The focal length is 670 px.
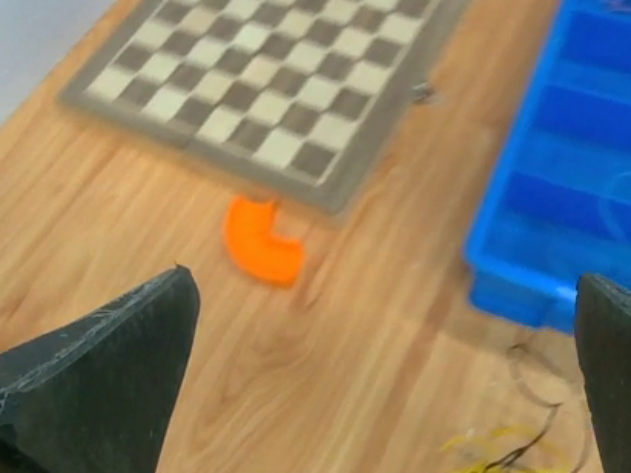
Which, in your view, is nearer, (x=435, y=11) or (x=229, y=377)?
(x=229, y=377)

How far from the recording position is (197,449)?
467 mm

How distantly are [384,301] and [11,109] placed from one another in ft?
1.310

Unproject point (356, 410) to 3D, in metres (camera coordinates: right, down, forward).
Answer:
(0.029, 0.119, 0.458)

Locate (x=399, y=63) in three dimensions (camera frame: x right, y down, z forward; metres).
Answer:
(0.073, -0.149, 0.563)

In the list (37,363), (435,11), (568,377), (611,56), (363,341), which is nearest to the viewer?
(37,363)

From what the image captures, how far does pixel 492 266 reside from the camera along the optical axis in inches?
15.71

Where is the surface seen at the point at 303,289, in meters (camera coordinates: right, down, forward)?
(-0.008, 0.039, 0.507)

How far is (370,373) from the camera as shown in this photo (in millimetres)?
468

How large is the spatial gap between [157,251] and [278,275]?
108 mm

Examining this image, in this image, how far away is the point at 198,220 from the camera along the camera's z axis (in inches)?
21.74

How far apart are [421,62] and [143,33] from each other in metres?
0.262

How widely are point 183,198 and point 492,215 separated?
0.268 metres

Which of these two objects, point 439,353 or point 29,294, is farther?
point 29,294

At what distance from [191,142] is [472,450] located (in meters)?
0.326

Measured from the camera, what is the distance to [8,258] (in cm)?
56.7

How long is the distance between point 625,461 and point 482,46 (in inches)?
20.73

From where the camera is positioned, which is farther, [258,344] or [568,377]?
[258,344]

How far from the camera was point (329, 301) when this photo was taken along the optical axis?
0.499 meters

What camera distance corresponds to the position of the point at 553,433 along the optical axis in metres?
0.426

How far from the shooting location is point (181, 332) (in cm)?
14.3

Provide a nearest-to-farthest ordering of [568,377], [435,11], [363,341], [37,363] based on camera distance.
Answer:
1. [37,363]
2. [568,377]
3. [363,341]
4. [435,11]

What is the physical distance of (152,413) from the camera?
0.417 ft
